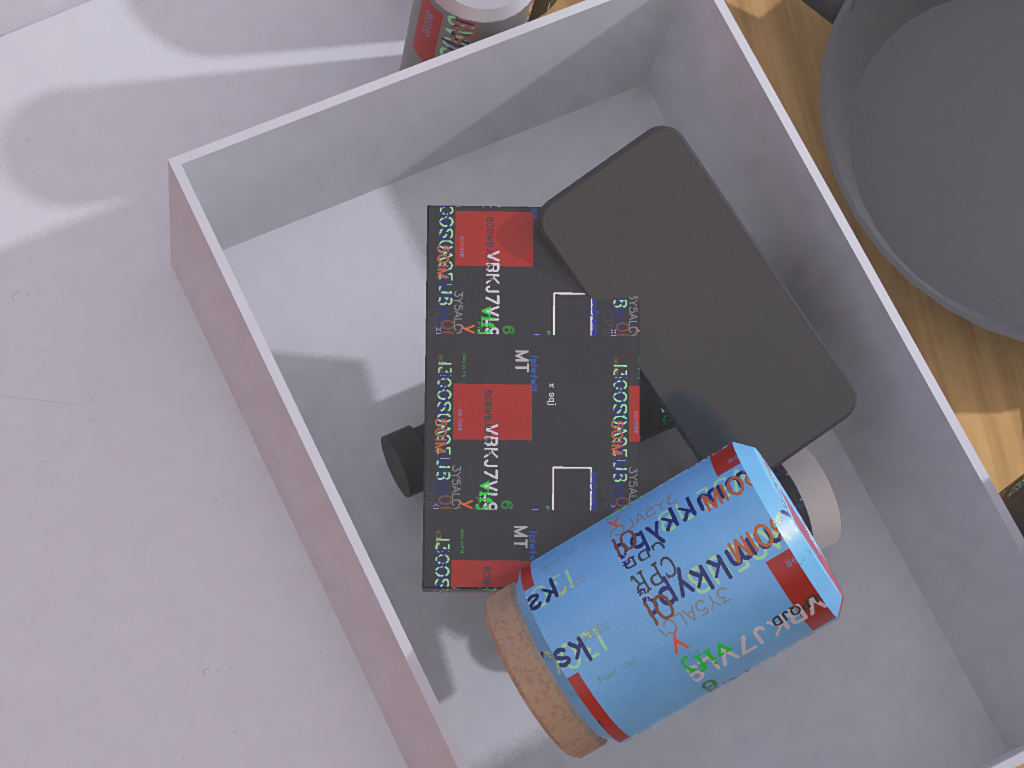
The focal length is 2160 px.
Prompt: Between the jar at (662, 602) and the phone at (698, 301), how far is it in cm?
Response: 15.7

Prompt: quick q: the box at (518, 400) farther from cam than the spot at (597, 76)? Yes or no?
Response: No.

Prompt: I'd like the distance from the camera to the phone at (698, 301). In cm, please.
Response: 92.1

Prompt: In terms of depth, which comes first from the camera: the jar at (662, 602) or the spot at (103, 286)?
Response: jar at (662, 602)

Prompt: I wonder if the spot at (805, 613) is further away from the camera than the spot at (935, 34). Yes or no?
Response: No.

